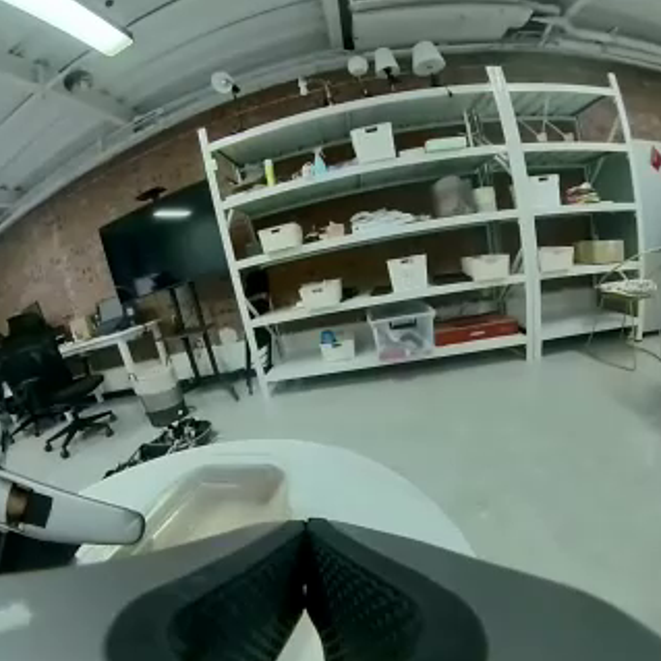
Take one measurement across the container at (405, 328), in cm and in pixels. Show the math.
Actual span ≈ 41.9 cm
Edge pixels: (376, 337), (435, 324)
Span in the image = √((435 − 376)² + (337 − 324)²) = 60 px
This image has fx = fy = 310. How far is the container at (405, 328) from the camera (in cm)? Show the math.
Depth = focal length × actual span ÷ span in the image = 310 × 41.9 ÷ 60 = 216.5 cm
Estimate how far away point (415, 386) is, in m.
2.200
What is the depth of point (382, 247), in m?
2.635
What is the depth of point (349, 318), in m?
2.889
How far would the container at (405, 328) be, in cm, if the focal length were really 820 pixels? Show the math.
Depth = focal length × actual span ÷ span in the image = 820 × 41.9 ÷ 60 = 572.6 cm
